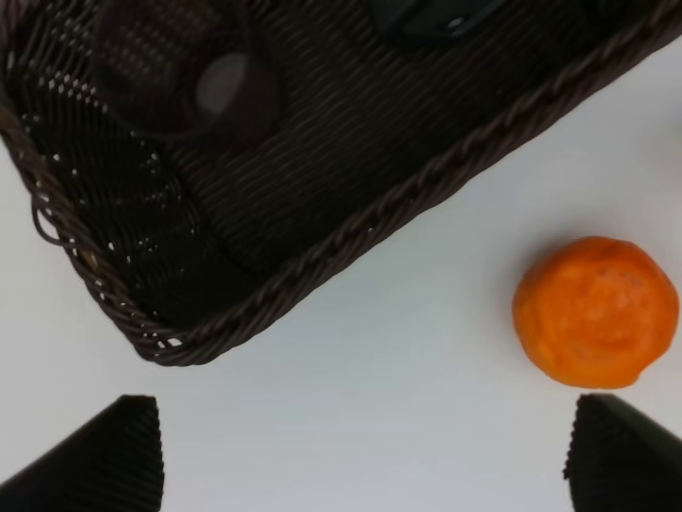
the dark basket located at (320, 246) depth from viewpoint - 10.4 inches
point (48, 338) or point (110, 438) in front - Point (110, 438)
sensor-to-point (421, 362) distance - 14.2 inches
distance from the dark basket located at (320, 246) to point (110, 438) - 6.7 inches
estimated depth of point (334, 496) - 14.5 inches
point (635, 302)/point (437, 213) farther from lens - Point (437, 213)
